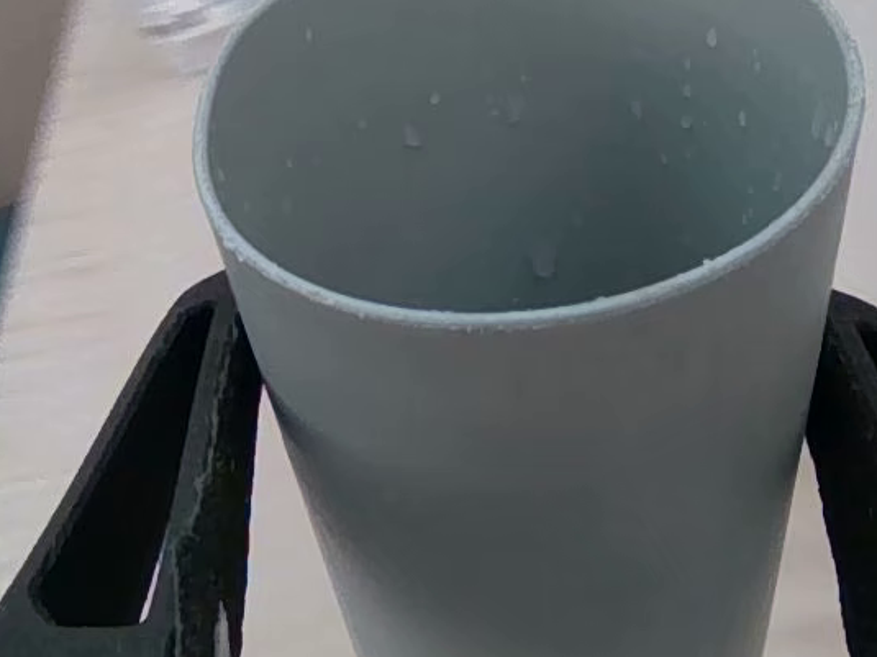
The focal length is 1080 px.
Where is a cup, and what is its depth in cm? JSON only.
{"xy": [528, 484], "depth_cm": 9.2}
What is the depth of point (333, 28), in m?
0.12
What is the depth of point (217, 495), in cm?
9.7
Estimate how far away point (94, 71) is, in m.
0.65
